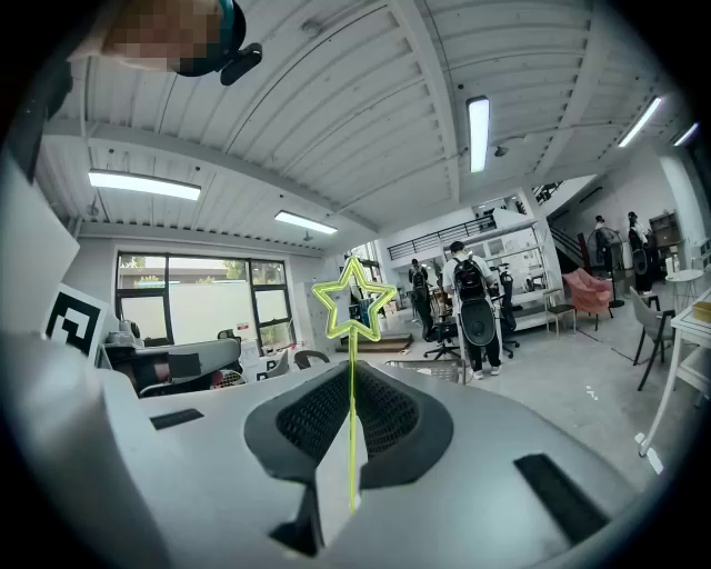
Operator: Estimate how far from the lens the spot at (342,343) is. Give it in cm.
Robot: 420.2 cm
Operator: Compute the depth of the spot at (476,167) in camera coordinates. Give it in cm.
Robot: 165.1 cm
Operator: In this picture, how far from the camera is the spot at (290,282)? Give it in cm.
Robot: 398.9 cm
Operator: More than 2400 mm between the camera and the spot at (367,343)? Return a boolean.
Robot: True
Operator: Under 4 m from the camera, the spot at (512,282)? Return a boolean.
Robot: True
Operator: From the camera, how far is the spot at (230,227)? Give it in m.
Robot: 2.484 m
